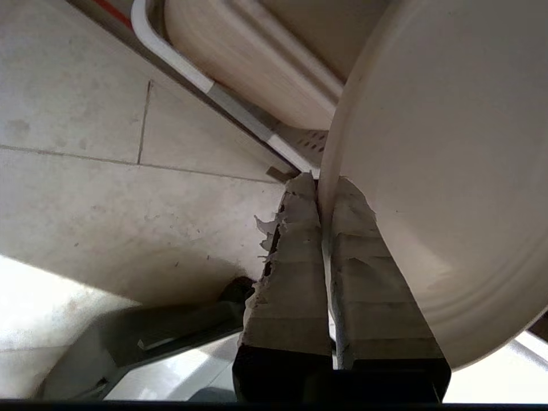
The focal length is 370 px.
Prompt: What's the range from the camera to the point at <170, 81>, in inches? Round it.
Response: Approx. 19 in.

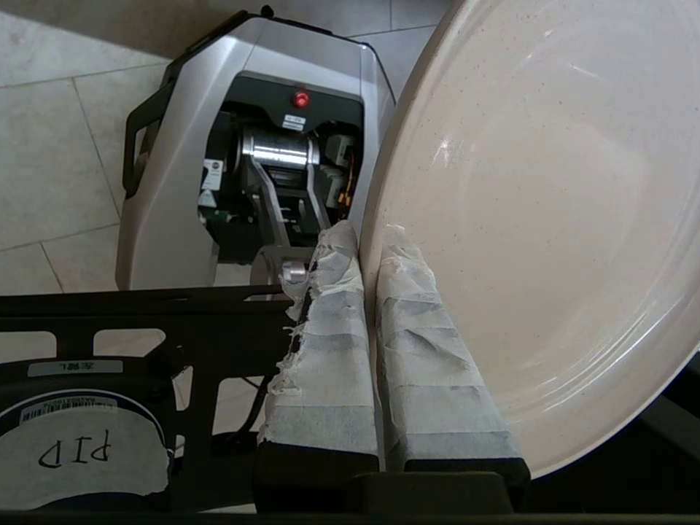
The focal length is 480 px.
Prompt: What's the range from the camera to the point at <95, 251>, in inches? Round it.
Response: Approx. 44 in.

